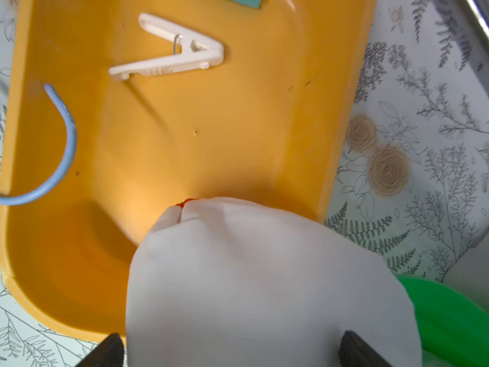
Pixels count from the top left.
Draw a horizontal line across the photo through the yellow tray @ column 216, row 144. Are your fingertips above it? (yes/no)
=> No.
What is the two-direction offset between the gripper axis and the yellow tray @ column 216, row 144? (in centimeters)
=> Go 1.1 centimeters left and 4.8 centimeters up.
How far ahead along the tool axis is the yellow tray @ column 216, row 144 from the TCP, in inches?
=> 4.9 inches in the pointing direction.
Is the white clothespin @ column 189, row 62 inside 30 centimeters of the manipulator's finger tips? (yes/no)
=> Yes.
